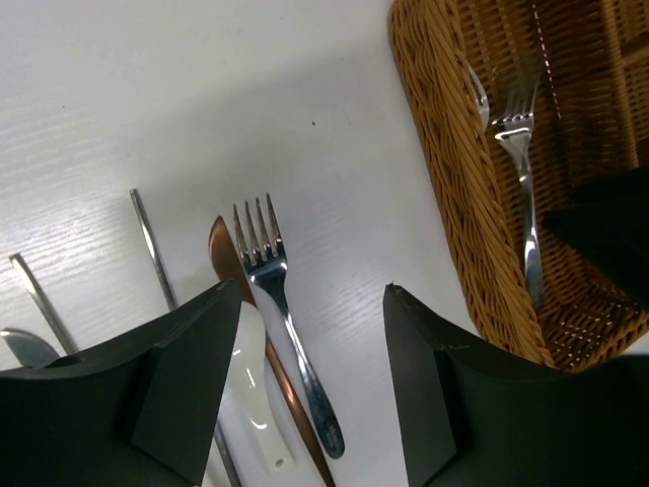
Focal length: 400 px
Operator: Side of the white spoon at pixel 246,385 with respect to the end effector: left or right?
Robot: left
Operator: Tell me whether the jaws would still fall short of the silver fork at pixel 267,268 once pushed 100 millimetres along their axis. Write 1 for yes and 0 for no.
Robot: 0
Operator: Which way is the silver fork at pixel 267,268 from the gripper, left or right?
Robot: left
